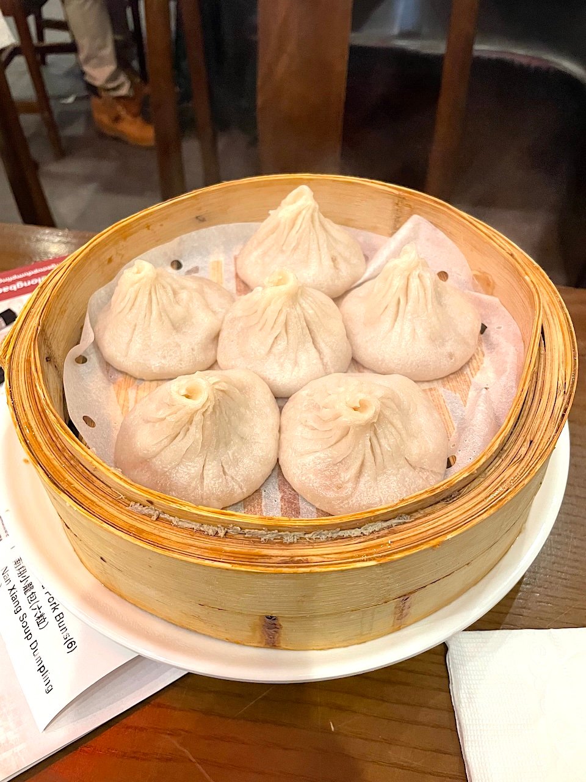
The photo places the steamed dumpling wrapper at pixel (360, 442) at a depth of 243 millimetres.
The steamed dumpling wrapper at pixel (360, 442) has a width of 55 millimetres.
